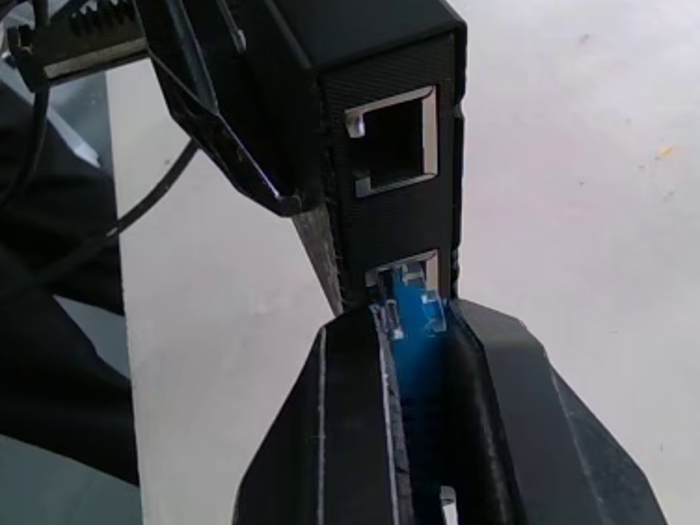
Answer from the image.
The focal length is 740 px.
Depth-wise, which is further back, point 201,384 or point 427,209?
Point 201,384.
Can you tell how far point 665,183 is from the camera? Roughly is fine. Spell it out.
Two hundred sixty-nine millimetres.
i need the depth for point 201,451
Roughly is fine. Spell it out.
Two hundred fifty millimetres.
In this picture, how far from the camera is point 442,365? Roughly is fine. Spell it out.
Eighty-six millimetres.
How far does the camera sit from point 682,201? Roughly is fine. Spell it out.
Two hundred sixty millimetres.
Find the distance between point 551,434 and the camera. Roughly is fine. Spell it out.
Sixty-seven millimetres.
